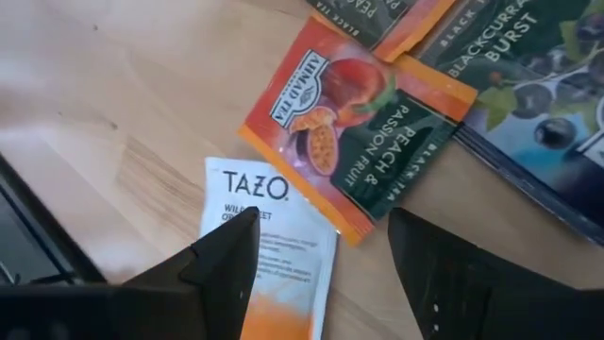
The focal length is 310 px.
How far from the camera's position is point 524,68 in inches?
3.61

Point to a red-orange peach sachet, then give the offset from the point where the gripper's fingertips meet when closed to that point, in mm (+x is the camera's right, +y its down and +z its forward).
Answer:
(354, 132), offset (10, -32, 6)

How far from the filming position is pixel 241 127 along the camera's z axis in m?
0.144

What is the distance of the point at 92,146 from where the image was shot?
207mm

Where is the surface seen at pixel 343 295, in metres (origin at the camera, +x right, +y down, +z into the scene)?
(0.017, 0.049, 0.119)

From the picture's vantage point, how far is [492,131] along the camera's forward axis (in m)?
0.095

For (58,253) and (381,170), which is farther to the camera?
(58,253)

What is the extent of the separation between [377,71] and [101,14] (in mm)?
201

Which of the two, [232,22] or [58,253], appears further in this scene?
[58,253]

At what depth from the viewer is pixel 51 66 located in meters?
0.238

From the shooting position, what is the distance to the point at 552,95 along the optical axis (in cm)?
8.8

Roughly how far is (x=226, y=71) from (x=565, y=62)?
131 millimetres

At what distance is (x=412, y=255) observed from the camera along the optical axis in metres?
0.088

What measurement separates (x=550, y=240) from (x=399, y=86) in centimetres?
6.6

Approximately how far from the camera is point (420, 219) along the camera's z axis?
9.2 cm

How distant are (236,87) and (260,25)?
30 mm

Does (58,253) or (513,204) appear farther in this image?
(58,253)

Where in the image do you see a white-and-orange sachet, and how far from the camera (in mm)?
[274,255], 129 mm

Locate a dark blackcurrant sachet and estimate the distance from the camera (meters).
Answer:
[528,76], 0.091 meters

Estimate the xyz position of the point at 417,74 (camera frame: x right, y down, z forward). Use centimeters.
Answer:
(4.1, -3.3, 10.5)
